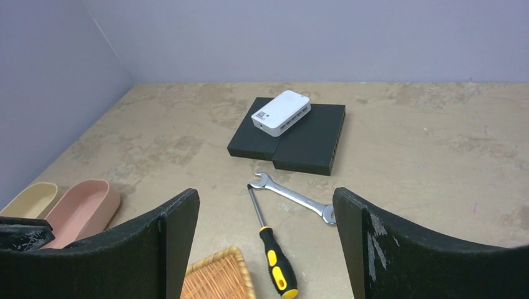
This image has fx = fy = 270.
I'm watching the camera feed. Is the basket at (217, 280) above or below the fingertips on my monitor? Below.
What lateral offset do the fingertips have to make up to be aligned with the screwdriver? Right: 1.5 cm.
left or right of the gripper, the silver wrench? Right.
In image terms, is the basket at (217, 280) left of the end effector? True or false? True.
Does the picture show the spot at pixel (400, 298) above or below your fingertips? Below.
